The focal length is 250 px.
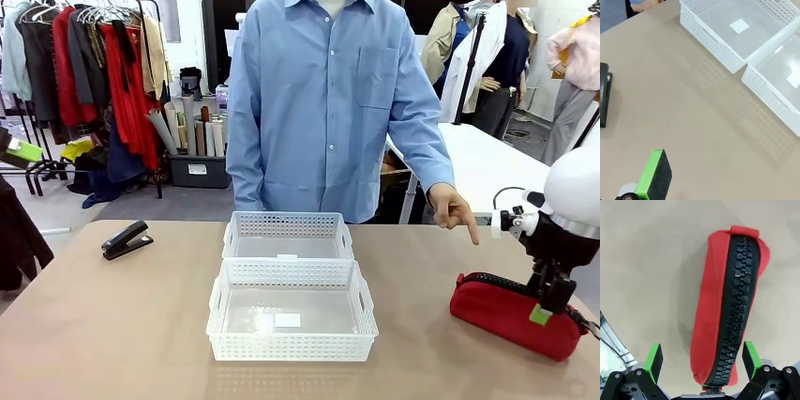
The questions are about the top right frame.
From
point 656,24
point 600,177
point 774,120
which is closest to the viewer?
point 600,177

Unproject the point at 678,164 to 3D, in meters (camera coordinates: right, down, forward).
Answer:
(-0.042, 0.123, 0.458)

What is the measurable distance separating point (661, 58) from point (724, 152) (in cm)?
24.9

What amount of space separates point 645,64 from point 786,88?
34.5 centimetres

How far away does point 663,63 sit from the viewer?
1.781ft

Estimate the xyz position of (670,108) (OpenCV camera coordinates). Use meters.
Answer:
(-0.061, 0.017, 0.503)

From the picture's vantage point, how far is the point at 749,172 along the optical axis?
479 millimetres

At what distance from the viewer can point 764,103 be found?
1.819 feet

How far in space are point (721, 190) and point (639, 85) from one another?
0.893ft

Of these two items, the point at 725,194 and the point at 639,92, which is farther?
the point at 639,92

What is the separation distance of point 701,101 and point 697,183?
0.173 meters

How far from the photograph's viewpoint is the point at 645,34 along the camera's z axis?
56.4cm

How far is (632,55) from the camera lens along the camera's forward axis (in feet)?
1.754

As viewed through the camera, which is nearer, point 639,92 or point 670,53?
point 639,92

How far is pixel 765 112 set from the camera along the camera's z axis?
54.7 cm

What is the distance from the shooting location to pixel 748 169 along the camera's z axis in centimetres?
48.2

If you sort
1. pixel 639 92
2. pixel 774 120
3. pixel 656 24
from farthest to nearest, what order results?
1. pixel 656 24
2. pixel 774 120
3. pixel 639 92

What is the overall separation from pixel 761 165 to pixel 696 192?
0.485ft

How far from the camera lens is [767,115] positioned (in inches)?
21.45

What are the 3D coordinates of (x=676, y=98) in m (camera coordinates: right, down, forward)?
(-0.048, -0.003, 0.514)

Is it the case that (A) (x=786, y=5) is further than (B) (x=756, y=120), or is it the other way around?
(A) (x=786, y=5)

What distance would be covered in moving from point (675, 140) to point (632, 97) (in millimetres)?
124

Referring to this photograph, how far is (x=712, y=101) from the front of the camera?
0.529 meters
